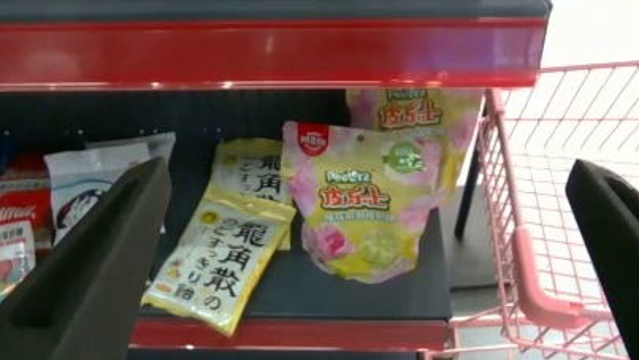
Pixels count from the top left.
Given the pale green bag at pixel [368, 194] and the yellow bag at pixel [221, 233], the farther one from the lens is the yellow bag.
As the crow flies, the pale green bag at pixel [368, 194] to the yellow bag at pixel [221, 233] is 22cm.
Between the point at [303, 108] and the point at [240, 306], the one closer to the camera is the point at [240, 306].
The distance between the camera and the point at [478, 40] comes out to 30cm.
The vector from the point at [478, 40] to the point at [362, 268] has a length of 40cm.
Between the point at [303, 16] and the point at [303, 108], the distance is 47cm.
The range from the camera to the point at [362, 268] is 64cm.
